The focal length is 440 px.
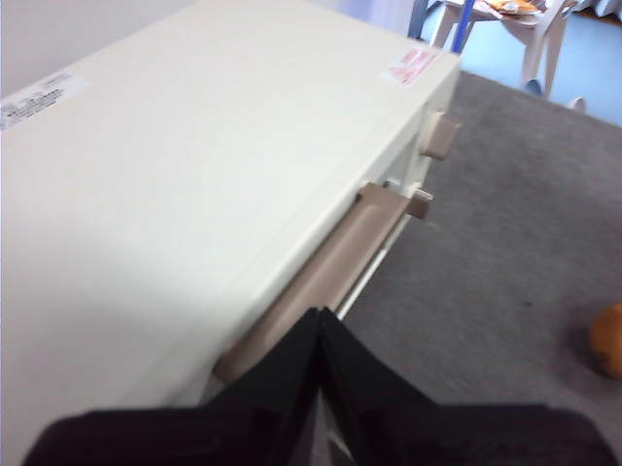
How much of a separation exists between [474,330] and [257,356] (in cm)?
28.4

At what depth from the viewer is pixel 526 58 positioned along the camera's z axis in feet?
5.24

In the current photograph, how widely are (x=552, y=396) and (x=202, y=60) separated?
37.7cm

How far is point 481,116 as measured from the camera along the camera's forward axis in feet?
2.04

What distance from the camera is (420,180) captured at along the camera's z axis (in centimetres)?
39.5

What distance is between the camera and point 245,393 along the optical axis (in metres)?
0.08

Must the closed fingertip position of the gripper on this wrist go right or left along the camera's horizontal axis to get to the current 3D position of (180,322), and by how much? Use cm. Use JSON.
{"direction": "left", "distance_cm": 5.4}

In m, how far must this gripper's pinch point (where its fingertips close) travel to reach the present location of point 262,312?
0.07

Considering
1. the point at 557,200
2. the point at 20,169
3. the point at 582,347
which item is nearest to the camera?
the point at 20,169

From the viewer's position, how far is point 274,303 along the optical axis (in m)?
0.20

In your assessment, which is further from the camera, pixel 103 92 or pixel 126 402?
pixel 103 92

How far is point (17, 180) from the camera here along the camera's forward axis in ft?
0.70

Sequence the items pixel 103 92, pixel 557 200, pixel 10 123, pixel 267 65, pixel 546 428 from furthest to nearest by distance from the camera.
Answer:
pixel 557 200, pixel 267 65, pixel 103 92, pixel 10 123, pixel 546 428

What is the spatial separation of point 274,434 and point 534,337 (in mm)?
396

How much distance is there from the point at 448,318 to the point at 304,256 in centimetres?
24.8

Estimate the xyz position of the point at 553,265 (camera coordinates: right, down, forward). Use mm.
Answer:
(242, 33, 457)

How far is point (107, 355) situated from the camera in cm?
16.1

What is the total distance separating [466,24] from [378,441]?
113.5cm

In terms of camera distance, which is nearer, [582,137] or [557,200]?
[557,200]

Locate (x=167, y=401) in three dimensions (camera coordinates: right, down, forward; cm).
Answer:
(-5.3, 5.9, 15.5)

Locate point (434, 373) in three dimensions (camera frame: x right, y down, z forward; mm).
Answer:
(99, 119, 377)

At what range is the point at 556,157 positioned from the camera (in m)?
0.57

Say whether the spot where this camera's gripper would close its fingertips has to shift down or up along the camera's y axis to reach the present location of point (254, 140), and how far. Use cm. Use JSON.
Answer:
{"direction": "up", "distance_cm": 8.1}

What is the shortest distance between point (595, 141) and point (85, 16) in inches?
25.37

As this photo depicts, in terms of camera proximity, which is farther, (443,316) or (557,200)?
(557,200)

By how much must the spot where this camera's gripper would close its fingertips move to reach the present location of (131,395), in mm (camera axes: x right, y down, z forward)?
(-65, 26, 30)

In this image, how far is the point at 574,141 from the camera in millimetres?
595
